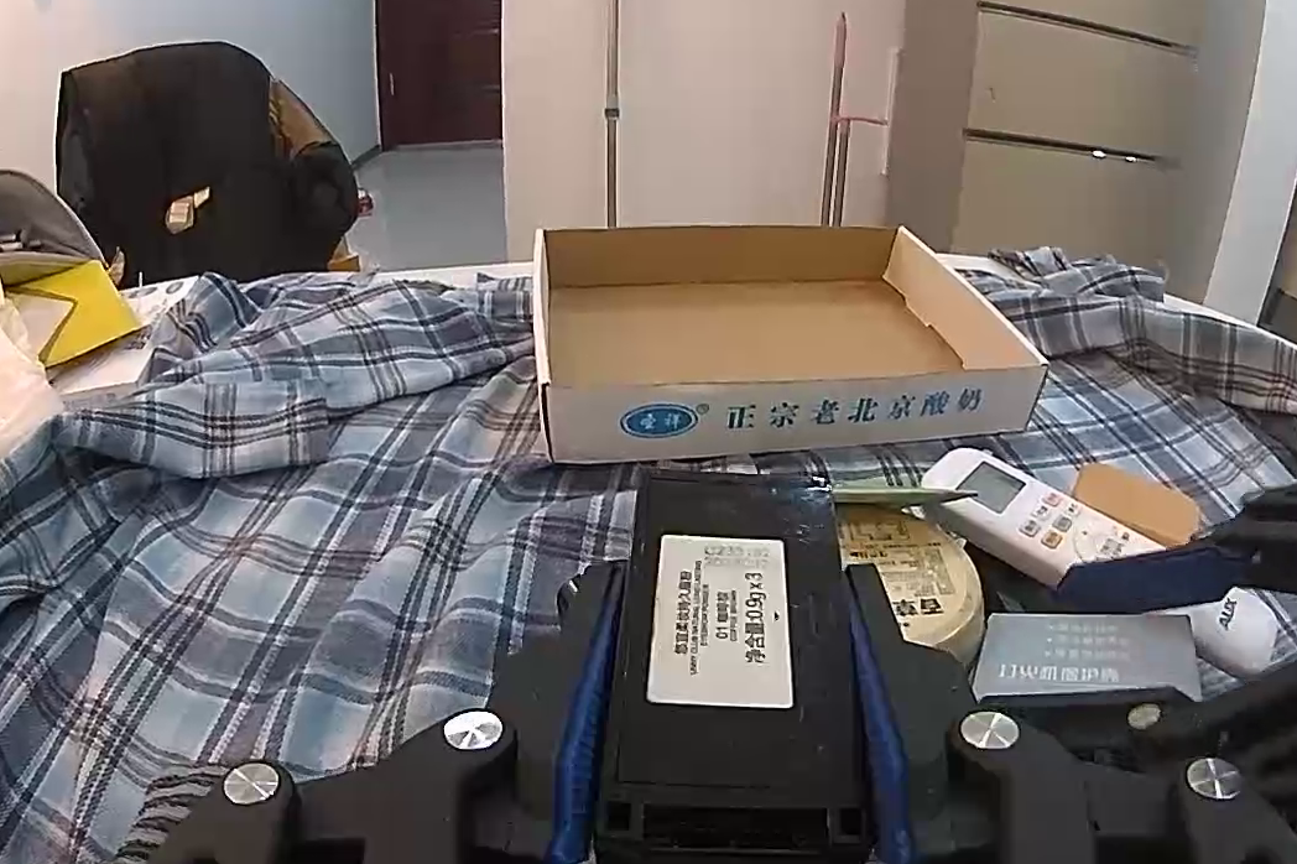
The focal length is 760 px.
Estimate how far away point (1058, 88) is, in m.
1.266
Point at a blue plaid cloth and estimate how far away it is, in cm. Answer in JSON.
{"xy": [286, 550], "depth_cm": 25.4}
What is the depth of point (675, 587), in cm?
10.7
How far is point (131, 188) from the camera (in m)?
1.067
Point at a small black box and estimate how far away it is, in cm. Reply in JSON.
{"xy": [733, 779], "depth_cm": 8.2}
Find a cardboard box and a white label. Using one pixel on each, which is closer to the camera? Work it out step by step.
Cardboard box: pixel (678, 343), depth ≈ 41.4 cm
White label: pixel (719, 589), depth ≈ 10.7 cm
Compare the depths: 10.7 < 41.4
Answer: white label
